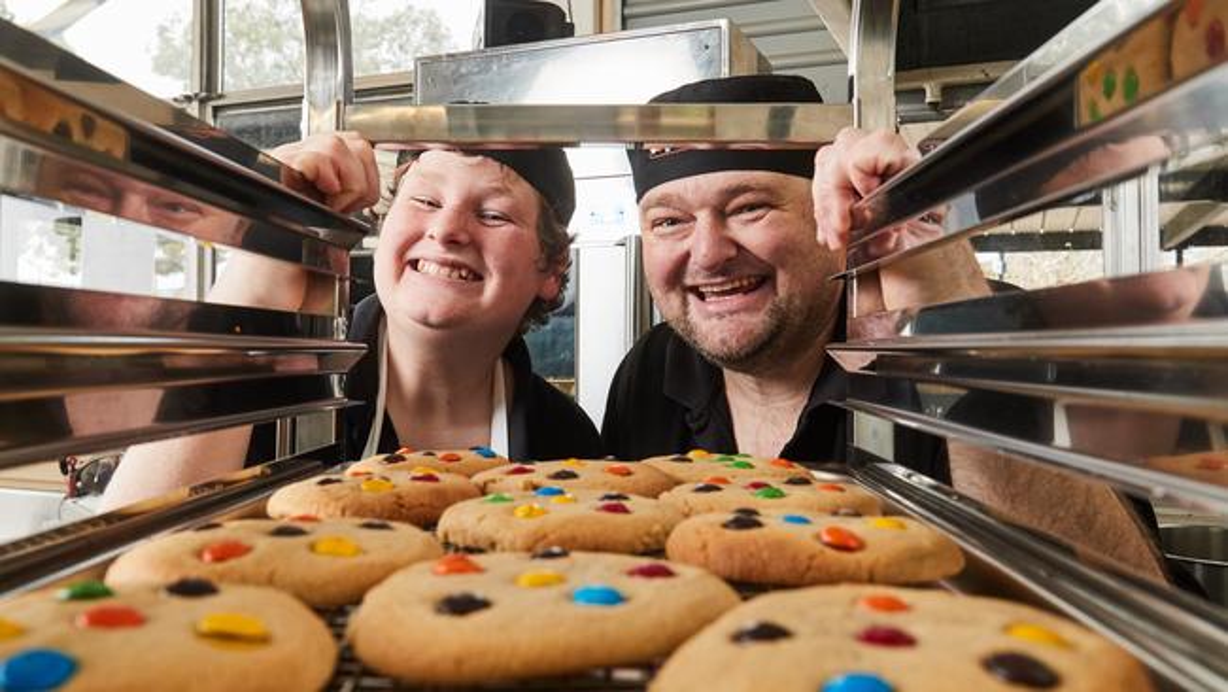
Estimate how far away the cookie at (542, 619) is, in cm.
17.7
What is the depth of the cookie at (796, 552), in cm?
22.9
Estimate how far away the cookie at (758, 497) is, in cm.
29.9
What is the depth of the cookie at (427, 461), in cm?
36.4
